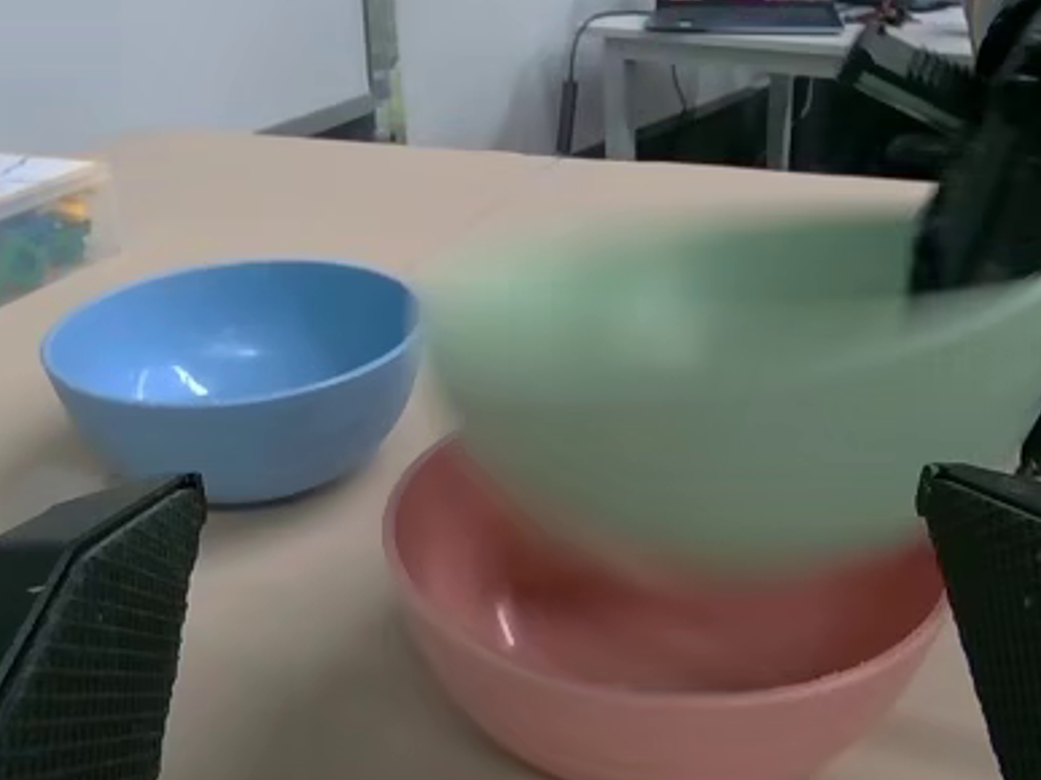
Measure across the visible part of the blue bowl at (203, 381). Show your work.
Real span ≈ 12.0 cm
Edge pixels: (52, 381), (412, 381)
Span in the image = 412 - 52 = 360 px
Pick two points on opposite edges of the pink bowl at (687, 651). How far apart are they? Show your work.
Real span ≈ 10.4 cm
Edge pixels: (401, 587), (897, 698)
Span in the image = √((897 - 401)² + (698 - 587)²) = 508 px
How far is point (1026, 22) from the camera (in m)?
0.227
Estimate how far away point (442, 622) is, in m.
0.224
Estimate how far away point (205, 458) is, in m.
0.351
